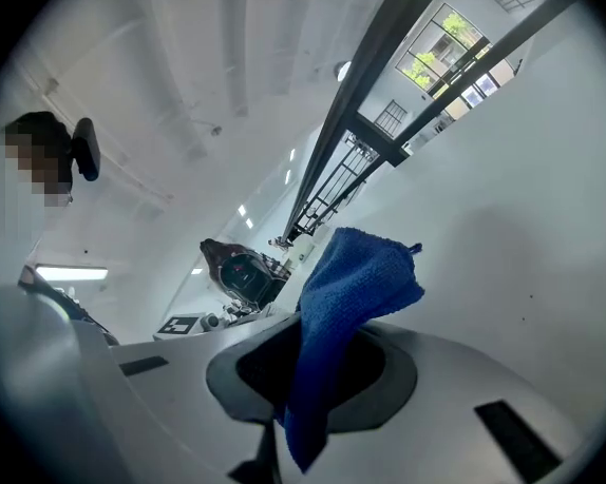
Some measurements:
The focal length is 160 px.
Q1. Give the pixel coordinates of the blue cloth. It may not be in the frame, in which case answer "missing".
A1. 349,285

